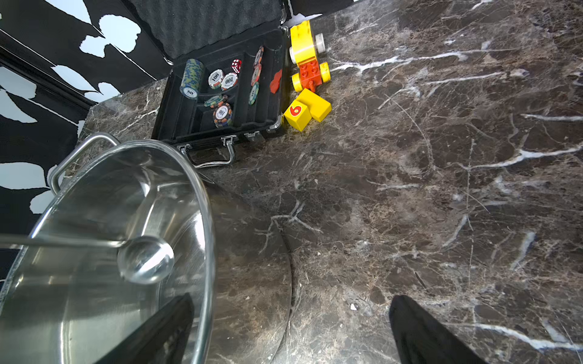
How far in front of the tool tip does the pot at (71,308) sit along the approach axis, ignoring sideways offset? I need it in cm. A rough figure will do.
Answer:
9 centimetres
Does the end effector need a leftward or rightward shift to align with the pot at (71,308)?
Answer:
Left
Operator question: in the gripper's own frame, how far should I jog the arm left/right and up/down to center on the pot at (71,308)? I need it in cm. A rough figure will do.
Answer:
25 centimetres to the left and 14 centimetres down
